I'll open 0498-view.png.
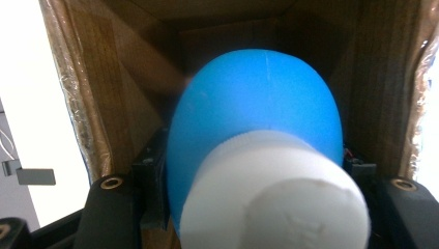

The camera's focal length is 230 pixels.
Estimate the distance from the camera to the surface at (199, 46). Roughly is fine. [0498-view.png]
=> 0.22 meters
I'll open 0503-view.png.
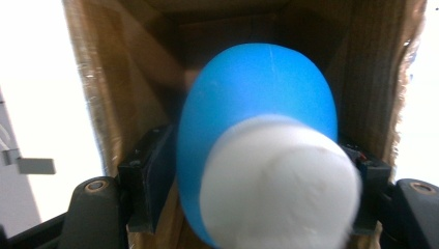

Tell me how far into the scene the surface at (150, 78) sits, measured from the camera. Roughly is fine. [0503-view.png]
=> 0.10 meters
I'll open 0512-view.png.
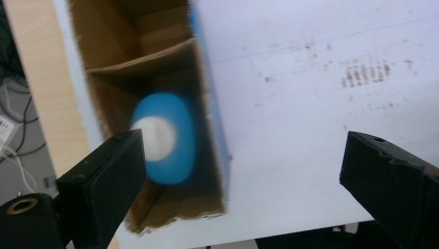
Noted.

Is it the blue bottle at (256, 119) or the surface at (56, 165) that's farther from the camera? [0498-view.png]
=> The surface at (56, 165)
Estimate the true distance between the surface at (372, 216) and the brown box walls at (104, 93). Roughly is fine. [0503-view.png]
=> 0.09 meters
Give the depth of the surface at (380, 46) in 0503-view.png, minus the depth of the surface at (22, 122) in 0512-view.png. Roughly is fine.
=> -0.98 meters
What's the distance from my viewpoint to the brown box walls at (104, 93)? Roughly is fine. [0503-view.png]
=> 0.07 meters
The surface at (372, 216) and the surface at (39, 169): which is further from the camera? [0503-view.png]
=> The surface at (39, 169)
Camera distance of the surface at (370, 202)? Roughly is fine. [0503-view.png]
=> 0.07 meters
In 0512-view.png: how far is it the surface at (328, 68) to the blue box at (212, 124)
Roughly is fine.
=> 0.24 meters
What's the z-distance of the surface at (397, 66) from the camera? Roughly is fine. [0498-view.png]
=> 0.06 meters
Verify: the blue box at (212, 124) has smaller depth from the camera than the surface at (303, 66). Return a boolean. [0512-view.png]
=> True
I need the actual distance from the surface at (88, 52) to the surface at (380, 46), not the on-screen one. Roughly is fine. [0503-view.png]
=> 0.09 meters
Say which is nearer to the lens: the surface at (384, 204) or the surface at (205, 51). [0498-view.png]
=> The surface at (384, 204)
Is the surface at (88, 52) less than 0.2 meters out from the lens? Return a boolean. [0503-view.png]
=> True
